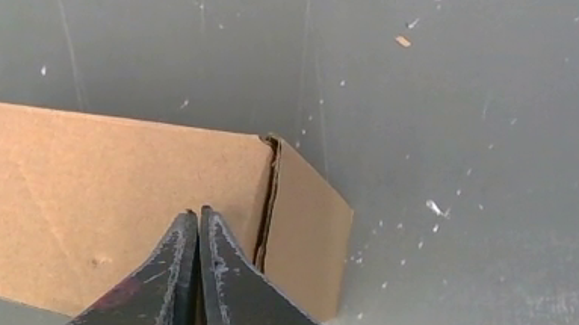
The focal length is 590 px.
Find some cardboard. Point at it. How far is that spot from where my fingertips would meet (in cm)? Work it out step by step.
Where the fingertips would meet: pixel (199, 224), depth ≈ 14.9 cm
Cardboard: pixel (27, 206), depth ≈ 17.4 cm
Forward = object depth - fingertip depth = 17.4 - 14.9 = 2.5 cm
Right of the fingertips ≈ -5.1 cm
Down from the fingertips ≈ -0.2 cm
Straight-line distance = √(forward² + right² + down²) = √(2.5² + (-5.1)² + (-0.2)²) = 5.7 cm
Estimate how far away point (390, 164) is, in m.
0.328
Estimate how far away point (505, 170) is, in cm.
30.8
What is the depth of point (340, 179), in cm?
33.5
